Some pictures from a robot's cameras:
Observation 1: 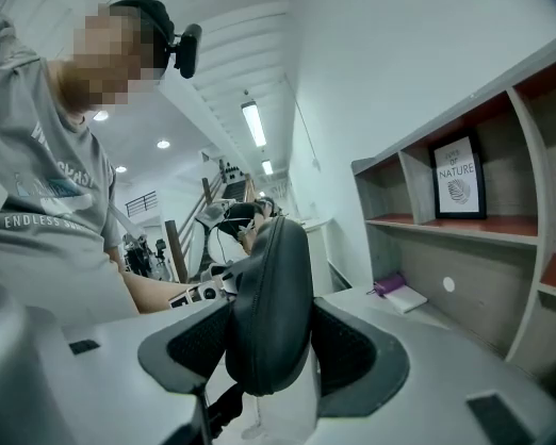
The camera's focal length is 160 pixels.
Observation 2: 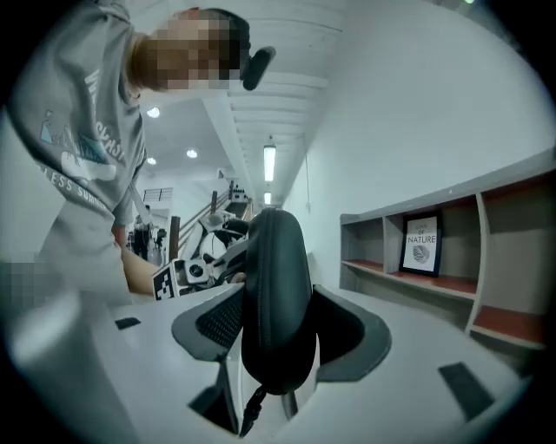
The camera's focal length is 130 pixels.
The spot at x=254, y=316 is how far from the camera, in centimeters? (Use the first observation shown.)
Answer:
approx. 8.2 cm
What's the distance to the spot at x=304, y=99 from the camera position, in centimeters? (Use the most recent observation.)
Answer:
approx. 131.3 cm
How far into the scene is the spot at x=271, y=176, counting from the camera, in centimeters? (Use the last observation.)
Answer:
approx. 276.0 cm
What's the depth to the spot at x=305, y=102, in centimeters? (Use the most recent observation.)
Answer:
approx. 135.2 cm
